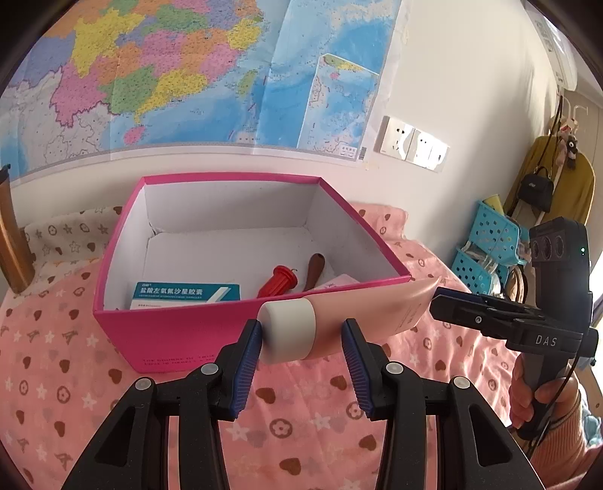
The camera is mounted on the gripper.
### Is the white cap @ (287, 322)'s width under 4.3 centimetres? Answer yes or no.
Yes

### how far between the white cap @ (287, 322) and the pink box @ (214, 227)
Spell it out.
Thirty-one centimetres

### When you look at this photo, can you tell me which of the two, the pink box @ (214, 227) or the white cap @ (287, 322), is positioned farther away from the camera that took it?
The pink box

